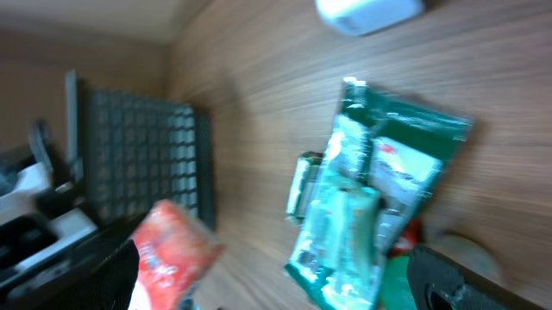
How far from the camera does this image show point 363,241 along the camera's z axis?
0.301 meters

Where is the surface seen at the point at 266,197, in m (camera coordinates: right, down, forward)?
(-0.011, 0.077, 0.501)

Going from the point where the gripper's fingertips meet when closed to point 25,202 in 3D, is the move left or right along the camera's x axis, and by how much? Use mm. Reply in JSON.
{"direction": "left", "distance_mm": 168}

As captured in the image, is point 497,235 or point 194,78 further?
point 194,78

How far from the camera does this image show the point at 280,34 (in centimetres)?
45.9

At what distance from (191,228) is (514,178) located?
25.7 centimetres

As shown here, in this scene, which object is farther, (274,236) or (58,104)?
(58,104)

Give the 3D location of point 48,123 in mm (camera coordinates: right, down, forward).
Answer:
(-620, -86, 765)

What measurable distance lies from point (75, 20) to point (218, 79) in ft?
1.569

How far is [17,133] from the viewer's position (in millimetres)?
727

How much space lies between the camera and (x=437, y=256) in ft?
0.263

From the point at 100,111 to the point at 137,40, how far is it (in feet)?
1.507

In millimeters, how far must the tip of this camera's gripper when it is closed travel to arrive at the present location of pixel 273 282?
439

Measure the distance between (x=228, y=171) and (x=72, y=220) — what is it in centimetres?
38.9

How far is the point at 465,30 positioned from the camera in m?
0.251

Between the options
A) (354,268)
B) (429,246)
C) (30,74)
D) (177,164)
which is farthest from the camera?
(30,74)

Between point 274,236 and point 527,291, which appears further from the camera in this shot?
point 274,236

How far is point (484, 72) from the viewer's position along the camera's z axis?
0.241 metres

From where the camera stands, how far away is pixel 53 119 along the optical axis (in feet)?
2.526

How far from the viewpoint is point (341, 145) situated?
0.347 m

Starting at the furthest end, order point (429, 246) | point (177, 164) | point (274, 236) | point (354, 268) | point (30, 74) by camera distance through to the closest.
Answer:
1. point (30, 74)
2. point (177, 164)
3. point (274, 236)
4. point (354, 268)
5. point (429, 246)

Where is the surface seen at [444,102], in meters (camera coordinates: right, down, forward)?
(0.164, -0.050, 0.266)

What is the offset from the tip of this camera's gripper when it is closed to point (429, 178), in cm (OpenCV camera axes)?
(14.4, -1.3, 16.0)

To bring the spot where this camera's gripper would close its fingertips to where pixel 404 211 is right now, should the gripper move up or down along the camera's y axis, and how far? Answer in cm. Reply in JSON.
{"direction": "down", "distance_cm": 2.1}

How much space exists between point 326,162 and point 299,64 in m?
0.162

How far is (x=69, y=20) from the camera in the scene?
75.9 centimetres

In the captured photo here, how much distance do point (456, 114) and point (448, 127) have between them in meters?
0.028
